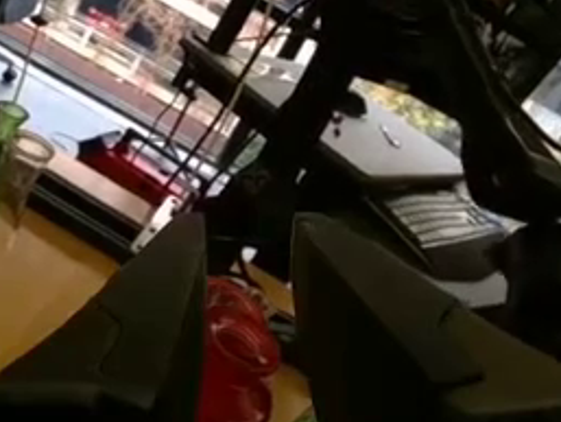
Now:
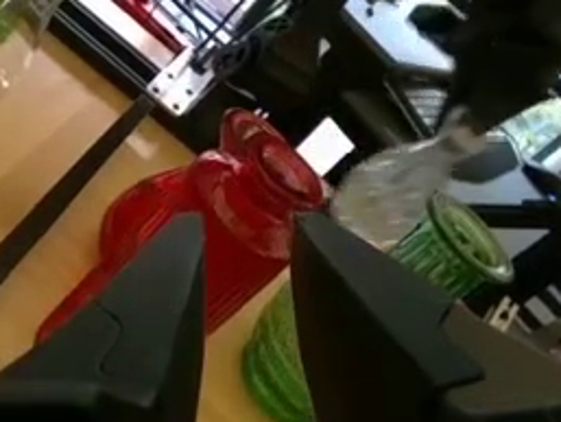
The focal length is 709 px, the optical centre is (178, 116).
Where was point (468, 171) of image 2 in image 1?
[458, 272]
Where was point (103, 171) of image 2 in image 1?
hidden
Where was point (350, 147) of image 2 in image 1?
hidden
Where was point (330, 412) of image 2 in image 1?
on the gripper
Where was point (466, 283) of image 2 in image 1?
hidden
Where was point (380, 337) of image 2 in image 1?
on the gripper
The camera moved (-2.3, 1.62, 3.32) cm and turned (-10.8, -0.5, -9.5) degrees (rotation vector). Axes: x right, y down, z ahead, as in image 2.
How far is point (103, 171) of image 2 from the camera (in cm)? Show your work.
In image 1: hidden, so can't triangulate
Estimated depth ~ 40.5 cm
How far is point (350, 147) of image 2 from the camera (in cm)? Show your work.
In image 1: hidden, so can't triangulate
Estimated depth ~ 115.4 cm
